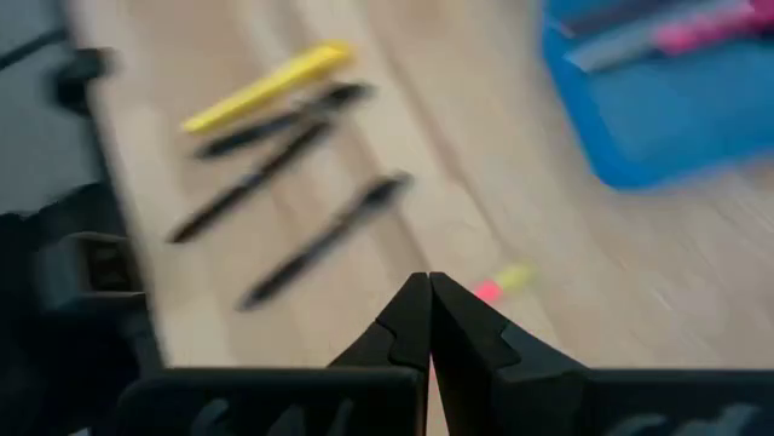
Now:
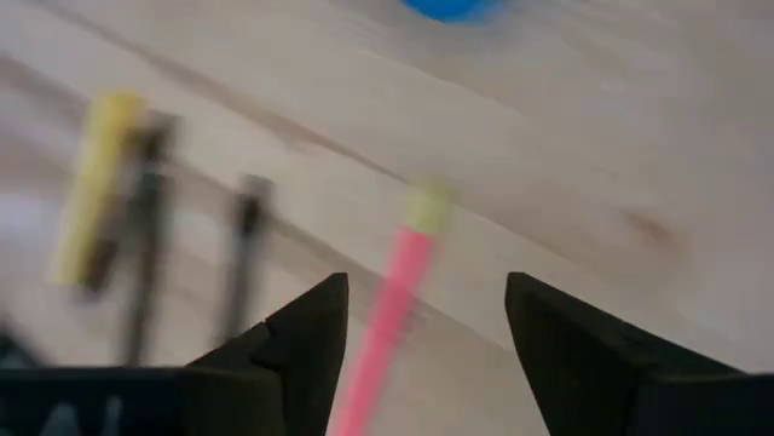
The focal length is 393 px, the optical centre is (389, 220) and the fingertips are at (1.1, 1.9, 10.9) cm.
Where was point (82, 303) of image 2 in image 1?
[192, 156]
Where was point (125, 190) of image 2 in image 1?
[293, 105]
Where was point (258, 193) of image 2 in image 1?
[396, 183]
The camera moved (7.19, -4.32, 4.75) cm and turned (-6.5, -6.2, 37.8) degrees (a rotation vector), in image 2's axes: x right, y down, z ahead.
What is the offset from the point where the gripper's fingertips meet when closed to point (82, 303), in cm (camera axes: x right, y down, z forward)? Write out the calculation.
Match in image 1: (192, 156)
Lens distortion: small
Corrected for the turn = (192, 156) rotated by (6.5, 6.2, -37.8) degrees = (227, 234)
Disparity in x = 227 − 82 = 145 px
Pixels from centre = 227 − 389 = -162 px
Depth = (focal length × move right − pixels from centre × move ahead) ÷ disparity = (393 × 7.19 − (-162) × 4.75) ÷ 145 = (2825.67 − (-769.5)) ÷ 145 = 3595.17 ÷ 145 = 24.8 cm
Right of the camera ≈ -19.6 cm
Down from the camera ≈ 5.3 cm
Offset = (right, down, depth) − fingertips = (-19.6, 5.3, 24.8) − (1.1, 1.9, 10.9) = (-20.7, 3.4, 13.9) cm
Between the fingers? no
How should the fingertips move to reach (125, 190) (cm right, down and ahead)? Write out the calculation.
Match in image 1: (293, 105)
Lens distortion: small
Corrected for the turn = (293, 105) rotated by (6.5, 6.2, -37.8) degrees = (268, 133)
Disparity in x = 268 − 125 = 143 px
Pixels from centre = 268 − 389 = -121 px
Depth = (focal length × move right − pixels from centre × move ahead) ÷ disparity = (393 × 7.19 − (-121) × 4.75) ÷ 143 = (2825.67 − (-574.75)) ÷ 143 = 3400.42 ÷ 143 = 23.8 cm
Right of the camera ≈ -16.2 cm
Down from the camera ≈ -1.8 cm
Offset = (right, down, depth) − fingertips = (-16.2, -1.8, 23.8) − (1.1, 1.9, 10.9) = (-17.3, -3.7, 12.9) cm
Between the fingers? no
